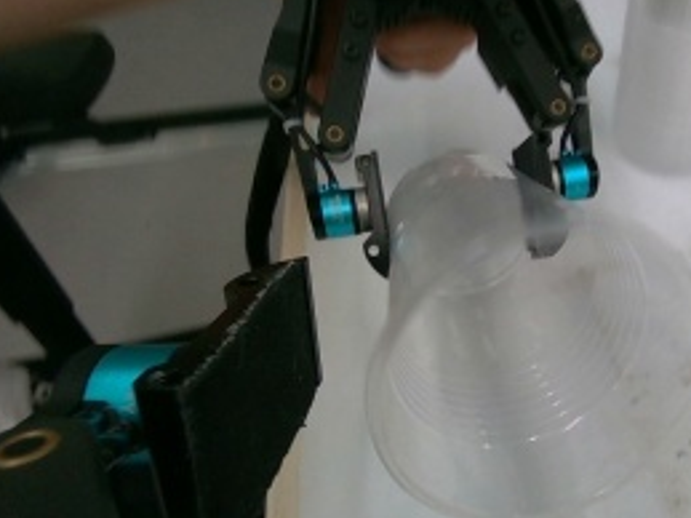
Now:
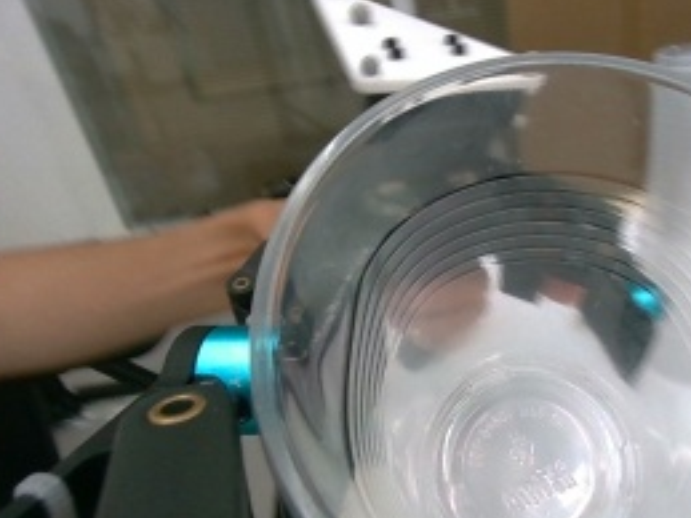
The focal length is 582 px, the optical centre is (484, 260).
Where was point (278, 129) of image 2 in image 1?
out of view
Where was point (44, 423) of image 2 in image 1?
out of view
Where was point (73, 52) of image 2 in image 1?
out of view
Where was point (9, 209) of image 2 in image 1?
out of view
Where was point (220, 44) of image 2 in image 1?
out of view
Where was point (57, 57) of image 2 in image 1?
out of view
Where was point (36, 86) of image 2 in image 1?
out of view
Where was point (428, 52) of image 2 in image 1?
out of view
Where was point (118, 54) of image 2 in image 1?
out of view
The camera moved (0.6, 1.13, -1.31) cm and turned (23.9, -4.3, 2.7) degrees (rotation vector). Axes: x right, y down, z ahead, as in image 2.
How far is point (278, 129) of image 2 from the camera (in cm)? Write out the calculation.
In image 1: out of view, so can't triangulate
Depth by eye ≈ 215.7 cm
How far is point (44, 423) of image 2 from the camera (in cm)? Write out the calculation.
In image 1: out of view, so can't triangulate
Depth by eye ≈ 47.7 cm
